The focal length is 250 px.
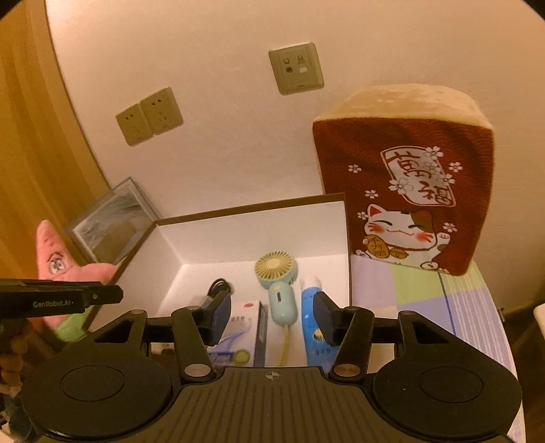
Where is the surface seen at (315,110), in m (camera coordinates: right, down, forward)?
(0.082, -0.235, 0.434)

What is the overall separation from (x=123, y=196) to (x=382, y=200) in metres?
0.571

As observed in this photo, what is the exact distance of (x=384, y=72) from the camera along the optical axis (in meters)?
0.361

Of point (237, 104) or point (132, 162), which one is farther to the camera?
point (132, 162)

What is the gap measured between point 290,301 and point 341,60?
16.27 inches

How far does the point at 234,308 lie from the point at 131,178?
457 millimetres

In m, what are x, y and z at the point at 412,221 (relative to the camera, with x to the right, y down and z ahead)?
(0.185, -0.019, 0.300)

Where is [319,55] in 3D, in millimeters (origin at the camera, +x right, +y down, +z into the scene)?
(84, -320, 365)

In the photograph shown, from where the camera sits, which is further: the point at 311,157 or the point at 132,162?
the point at 132,162

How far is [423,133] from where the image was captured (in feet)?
0.718

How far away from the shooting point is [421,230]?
298 millimetres

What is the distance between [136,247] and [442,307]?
481 millimetres

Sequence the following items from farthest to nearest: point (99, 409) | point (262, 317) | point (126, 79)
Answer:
point (126, 79) > point (262, 317) > point (99, 409)

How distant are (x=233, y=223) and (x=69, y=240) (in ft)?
1.339

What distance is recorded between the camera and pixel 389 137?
248mm

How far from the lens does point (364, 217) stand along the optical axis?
0.342m

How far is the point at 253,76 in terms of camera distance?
1.335ft

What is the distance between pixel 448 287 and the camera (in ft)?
0.967

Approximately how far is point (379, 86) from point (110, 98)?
0.576 meters

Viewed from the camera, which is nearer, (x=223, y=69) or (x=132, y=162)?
(x=223, y=69)

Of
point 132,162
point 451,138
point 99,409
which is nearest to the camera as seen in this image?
point 99,409

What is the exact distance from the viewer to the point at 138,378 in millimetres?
49

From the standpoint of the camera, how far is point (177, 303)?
0.427 m
